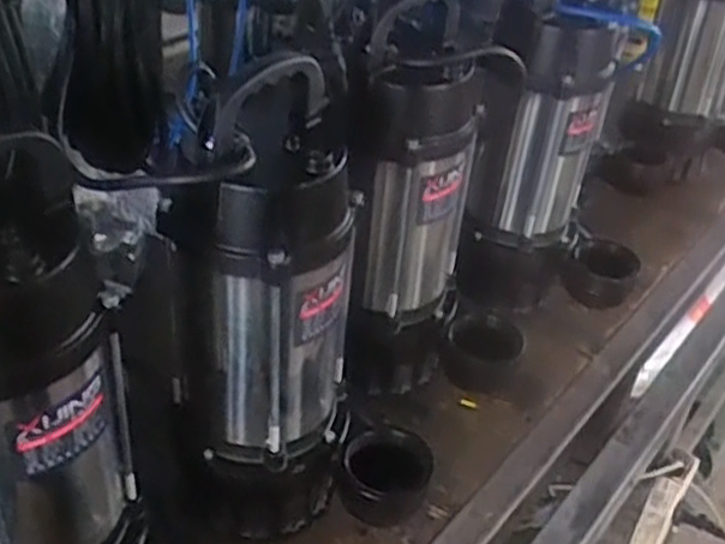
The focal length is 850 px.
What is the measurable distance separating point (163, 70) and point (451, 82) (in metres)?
0.908

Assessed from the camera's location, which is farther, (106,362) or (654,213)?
(654,213)

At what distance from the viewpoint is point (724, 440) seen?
192.7 cm

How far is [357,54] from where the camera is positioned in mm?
653

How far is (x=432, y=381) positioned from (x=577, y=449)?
28.2cm

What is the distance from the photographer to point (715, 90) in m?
1.385

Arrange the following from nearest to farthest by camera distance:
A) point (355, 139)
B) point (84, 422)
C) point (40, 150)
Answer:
point (40, 150), point (84, 422), point (355, 139)

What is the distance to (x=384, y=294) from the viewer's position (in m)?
0.789

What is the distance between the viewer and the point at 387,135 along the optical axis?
2.239ft

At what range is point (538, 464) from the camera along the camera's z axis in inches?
31.67

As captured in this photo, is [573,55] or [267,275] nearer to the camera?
[267,275]

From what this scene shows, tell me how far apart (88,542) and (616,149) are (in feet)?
2.912

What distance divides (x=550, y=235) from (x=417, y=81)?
12.48 inches

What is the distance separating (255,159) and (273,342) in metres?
0.141

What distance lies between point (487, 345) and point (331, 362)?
157mm

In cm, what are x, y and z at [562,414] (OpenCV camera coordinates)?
(20.7, 14.8, 88.3)

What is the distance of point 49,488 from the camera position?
0.559 meters

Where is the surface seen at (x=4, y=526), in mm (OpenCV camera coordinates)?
(-222, 158, 527)

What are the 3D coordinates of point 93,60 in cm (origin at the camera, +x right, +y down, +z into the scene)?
(-19.6, -15.4, 61.7)

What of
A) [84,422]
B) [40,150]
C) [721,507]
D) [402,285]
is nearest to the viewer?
[40,150]

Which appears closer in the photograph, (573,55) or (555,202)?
(573,55)

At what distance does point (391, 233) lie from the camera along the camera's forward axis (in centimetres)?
74.9

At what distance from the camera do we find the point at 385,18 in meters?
0.671
